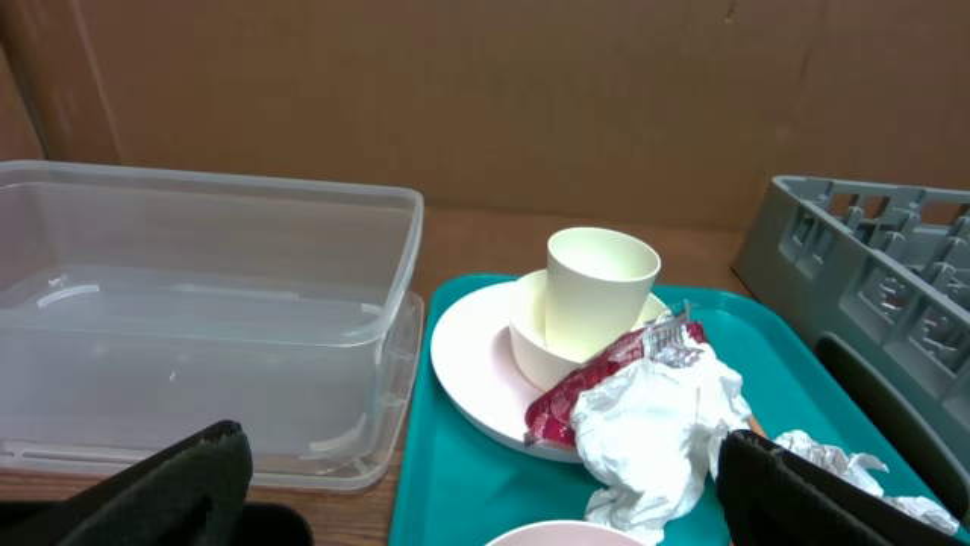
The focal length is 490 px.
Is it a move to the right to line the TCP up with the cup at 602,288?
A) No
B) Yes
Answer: B
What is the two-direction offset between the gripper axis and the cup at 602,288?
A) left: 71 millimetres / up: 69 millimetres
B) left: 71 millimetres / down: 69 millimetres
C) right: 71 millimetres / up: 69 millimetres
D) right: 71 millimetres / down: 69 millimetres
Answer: D
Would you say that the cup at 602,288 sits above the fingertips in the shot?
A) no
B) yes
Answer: B
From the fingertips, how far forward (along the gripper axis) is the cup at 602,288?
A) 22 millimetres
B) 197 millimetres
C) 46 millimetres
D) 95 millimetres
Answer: B
